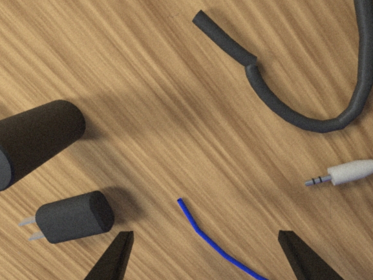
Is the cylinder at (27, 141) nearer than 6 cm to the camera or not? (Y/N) N.
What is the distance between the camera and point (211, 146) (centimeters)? 14.6 cm.
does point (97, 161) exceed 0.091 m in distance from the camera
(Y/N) Y.
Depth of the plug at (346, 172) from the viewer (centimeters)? 13.1 cm.
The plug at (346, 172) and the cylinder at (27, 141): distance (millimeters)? 151 mm.
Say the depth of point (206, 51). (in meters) 0.128 m.
